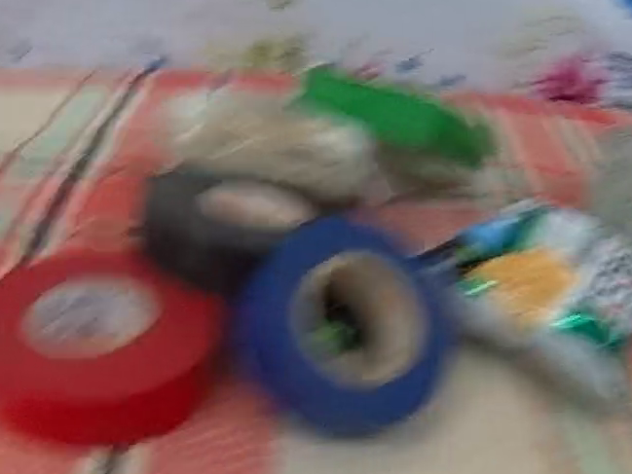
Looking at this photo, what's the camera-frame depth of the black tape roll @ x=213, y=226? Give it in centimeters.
22.0cm
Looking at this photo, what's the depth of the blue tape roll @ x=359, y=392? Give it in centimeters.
18.0cm
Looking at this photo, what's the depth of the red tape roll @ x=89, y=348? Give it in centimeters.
19.3cm
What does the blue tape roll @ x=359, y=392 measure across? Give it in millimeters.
56mm
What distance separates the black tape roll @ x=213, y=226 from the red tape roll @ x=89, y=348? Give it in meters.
0.056m
